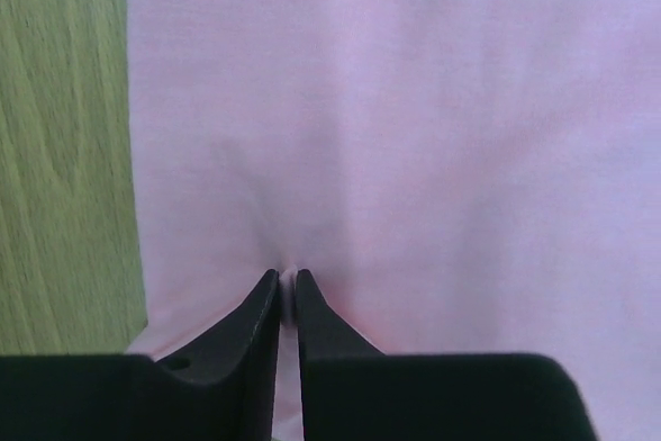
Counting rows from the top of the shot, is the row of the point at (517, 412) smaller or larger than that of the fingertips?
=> larger
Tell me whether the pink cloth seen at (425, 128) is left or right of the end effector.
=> right
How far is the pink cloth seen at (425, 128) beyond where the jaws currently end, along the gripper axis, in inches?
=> 1.5in
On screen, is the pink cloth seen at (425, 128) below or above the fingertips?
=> above
